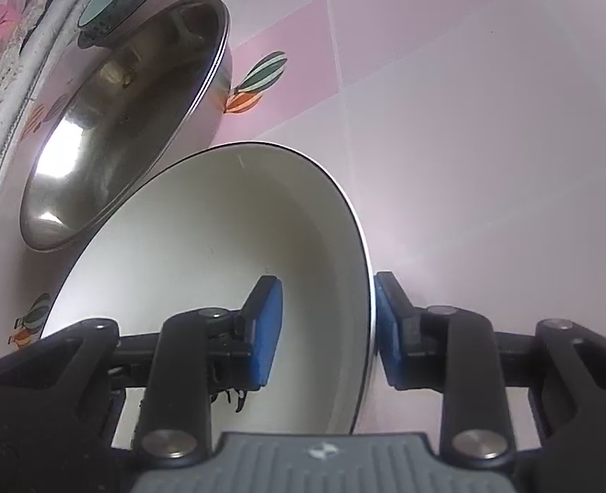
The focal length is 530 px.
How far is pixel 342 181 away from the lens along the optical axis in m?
0.22

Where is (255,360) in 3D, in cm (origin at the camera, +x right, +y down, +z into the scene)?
(-0.9, 2.1, 9.7)

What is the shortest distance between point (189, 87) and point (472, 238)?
0.24 m

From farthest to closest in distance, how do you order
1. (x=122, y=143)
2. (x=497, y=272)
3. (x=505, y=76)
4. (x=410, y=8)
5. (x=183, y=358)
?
(x=122, y=143) → (x=410, y=8) → (x=505, y=76) → (x=497, y=272) → (x=183, y=358)

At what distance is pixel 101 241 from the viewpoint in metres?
0.22

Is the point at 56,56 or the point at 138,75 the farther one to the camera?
the point at 56,56

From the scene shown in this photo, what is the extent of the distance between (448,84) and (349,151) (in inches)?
1.99

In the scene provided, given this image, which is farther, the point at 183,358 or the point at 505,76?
the point at 505,76

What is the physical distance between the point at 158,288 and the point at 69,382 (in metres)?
0.15

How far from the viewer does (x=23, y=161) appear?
52.2 cm

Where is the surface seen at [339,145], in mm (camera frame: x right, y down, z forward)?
(16, -44, 228)

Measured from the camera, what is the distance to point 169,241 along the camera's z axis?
0.709ft

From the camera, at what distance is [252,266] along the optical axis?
194mm

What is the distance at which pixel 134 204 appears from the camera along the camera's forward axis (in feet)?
0.72

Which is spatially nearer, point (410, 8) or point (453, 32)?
point (453, 32)

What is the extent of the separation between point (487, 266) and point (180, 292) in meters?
0.12

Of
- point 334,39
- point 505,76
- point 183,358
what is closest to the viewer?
point 183,358

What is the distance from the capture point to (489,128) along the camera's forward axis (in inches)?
7.05

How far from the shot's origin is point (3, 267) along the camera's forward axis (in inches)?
16.25

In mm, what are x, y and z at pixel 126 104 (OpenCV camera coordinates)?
(-137, -106, 381)

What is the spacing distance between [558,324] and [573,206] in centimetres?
7.1

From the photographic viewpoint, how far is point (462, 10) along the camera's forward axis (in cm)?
21.5

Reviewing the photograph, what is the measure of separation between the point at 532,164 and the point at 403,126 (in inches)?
2.47
